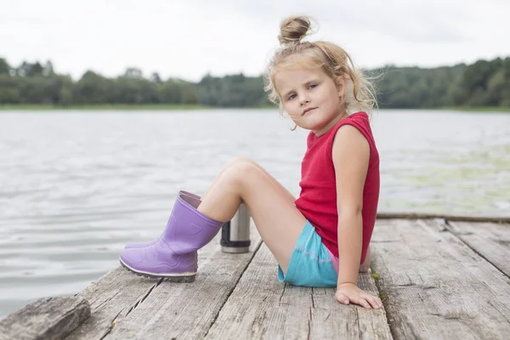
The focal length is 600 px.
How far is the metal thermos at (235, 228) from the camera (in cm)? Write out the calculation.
Edges: (241, 203), (242, 253)
True size parallel to the image plane ≈ 27.8 cm
Apparent size = √((242 - 241)² + (253 - 203)²) = 50 px
Distance = focal length × true size / apparent size = 600 × 27.8 / 50 = 333.6 cm
